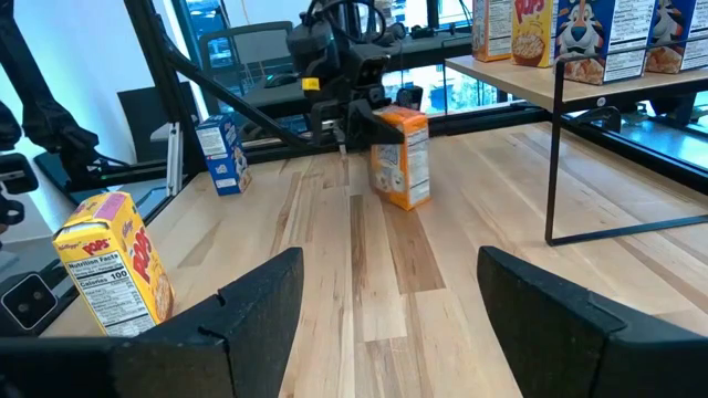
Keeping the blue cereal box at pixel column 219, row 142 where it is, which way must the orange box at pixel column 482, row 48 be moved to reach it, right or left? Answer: left
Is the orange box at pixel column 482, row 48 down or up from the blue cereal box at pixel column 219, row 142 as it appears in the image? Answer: up
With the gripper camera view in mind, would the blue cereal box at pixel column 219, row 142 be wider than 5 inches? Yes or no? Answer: no
